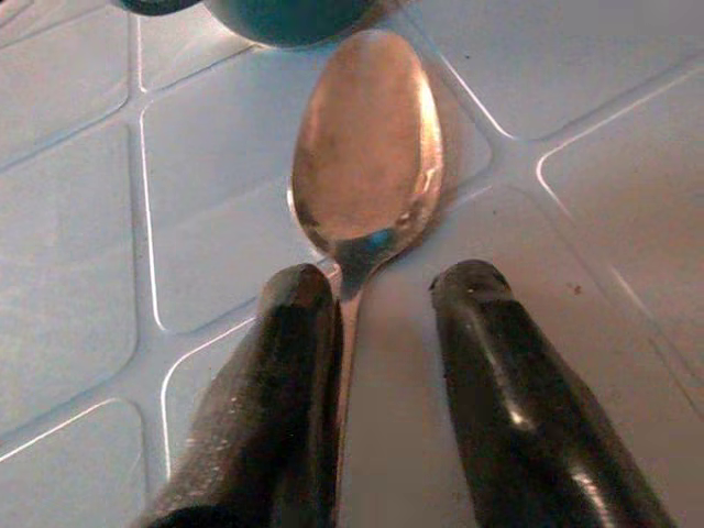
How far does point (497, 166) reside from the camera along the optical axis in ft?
0.373

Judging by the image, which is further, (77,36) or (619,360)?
(77,36)

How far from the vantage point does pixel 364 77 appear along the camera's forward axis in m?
0.134

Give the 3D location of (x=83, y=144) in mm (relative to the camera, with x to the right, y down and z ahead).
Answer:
(-98, -42, 162)

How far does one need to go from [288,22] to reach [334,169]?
0.051m

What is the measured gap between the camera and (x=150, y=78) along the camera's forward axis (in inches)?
6.77

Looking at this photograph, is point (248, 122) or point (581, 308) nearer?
point (581, 308)

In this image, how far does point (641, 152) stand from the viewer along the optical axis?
11.0cm

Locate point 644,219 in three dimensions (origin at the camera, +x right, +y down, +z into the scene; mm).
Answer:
(67, -9, 102)

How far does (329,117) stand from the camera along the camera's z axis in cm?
13.4

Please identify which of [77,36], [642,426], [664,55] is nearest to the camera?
[642,426]

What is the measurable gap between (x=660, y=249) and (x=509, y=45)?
7.3cm

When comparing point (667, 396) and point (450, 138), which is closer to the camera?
point (667, 396)

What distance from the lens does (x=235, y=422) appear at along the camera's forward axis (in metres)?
0.058

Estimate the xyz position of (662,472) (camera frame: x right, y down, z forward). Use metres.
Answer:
(0.056, 0.038, 0.080)

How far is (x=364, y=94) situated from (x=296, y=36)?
34 mm

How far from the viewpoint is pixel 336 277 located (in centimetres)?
11.5

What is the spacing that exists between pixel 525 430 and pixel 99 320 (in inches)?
4.41

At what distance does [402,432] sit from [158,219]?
0.317 feet

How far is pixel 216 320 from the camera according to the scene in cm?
11.3

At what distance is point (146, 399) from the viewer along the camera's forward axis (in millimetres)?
107

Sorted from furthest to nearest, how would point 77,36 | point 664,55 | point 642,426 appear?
point 77,36 > point 664,55 > point 642,426

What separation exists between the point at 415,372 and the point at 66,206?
0.422 feet
